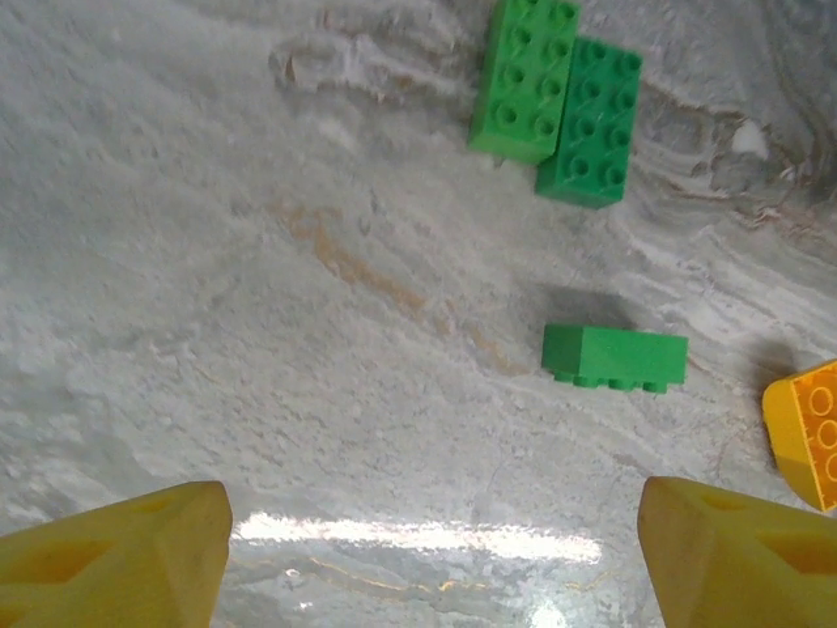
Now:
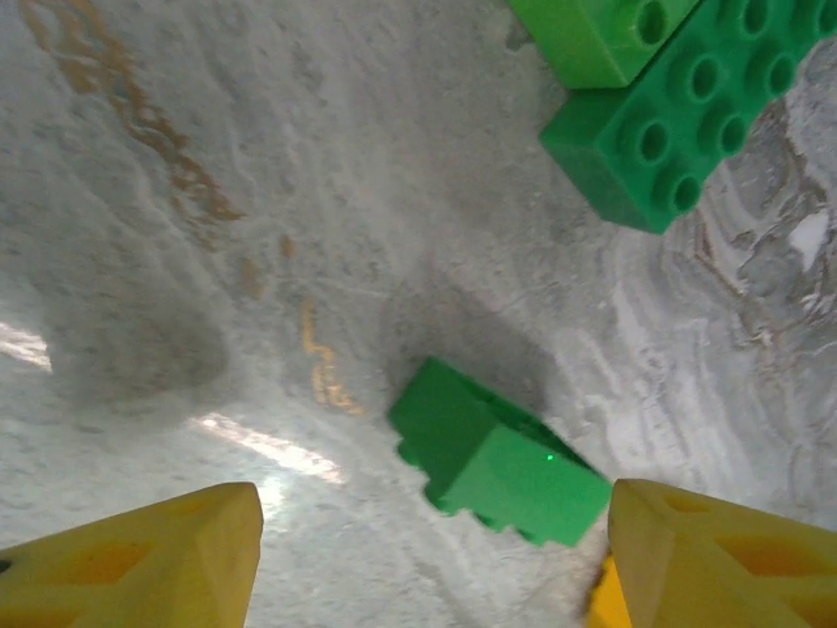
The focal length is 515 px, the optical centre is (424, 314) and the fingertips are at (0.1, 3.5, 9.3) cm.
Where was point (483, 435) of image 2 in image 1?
[581, 336]
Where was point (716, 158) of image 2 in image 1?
[622, 151]
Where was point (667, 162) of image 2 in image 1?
[596, 168]
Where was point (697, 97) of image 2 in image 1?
[589, 135]
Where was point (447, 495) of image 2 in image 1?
[581, 372]
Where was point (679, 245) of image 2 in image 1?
[655, 196]
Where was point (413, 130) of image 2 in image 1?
[476, 226]
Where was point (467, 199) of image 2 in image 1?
[518, 240]
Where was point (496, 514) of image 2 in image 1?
[620, 376]
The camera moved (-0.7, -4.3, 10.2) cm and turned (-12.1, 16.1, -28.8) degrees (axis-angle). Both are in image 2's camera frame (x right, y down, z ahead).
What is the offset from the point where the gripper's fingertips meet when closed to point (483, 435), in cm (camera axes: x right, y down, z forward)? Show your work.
Same point in image 1: (581, 336)
Lens distortion: small
Corrected for the turn = (581, 336) rotated by (12.1, -16.1, 28.8) degrees = (435, 267)
Disparity in y = 267 − 435 = -168 px
Pixels from centre = 267 − 314 = -47 px
Depth = (focal length × move down − pixels from centre × move ahead) ÷ disparity = (515 × (-4.3) − (-47) × 10.2) ÷ (-168) = (-2214.5 − (-479.4)) ÷ (-168) = -1735.1 ÷ (-168) = 10.3 cm
Right of the camera = (x − centre x) × depth ÷ focal length = (483 − 424) × 10.3 ÷ 515 = 1.2 cm
Down from the camera = (y − centre y) × depth ÷ focal length = (435 − 314) × 10.3 ÷ 515 = 2.4 cm
From the fingertips = (right, down, depth) − fingertips = (1.2, 2.4, 10.3) − (0.1, 3.5, 9.3) = (1.1, -1.1, 1.0) cm
Would closing now pinch that exact spot? maybe
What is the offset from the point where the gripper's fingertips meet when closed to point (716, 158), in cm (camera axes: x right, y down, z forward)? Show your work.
Same point in image 1: (622, 151)
Lens distortion: small
Corrected for the turn = (622, 151) rotated by (12.1, -16.1, 28.8) degrees = (560, 129)
Disparity in x = 560 − 716 = -156 px
Pixels from centre = 560 − 424 = 136 px
Depth = (focal length × move right − pixels from centre × move ahead) ÷ disparity = (515 × (-0.7) − 136 × 10.2) ÷ (-156) = (-360.5 − 1387.2) ÷ (-156) = -1747.7 ÷ (-156) = 11.2 cm
Right of the camera = (x − centre x) × depth ÷ focal length = (716 − 424) × 11.2 ÷ 515 = 6.4 cm
Down from the camera = (y − centre y) × depth ÷ focal length = (158 − 314) × 11.2 ÷ 515 = -3.4 cm
From the fingertips = (right, down, depth) − fingertips = (6.4, -3.4, 11.2) − (0.1, 3.5, 9.3) = (6.3, -6.9, 1.9) cm
Would closing now pinch that exact spot? no
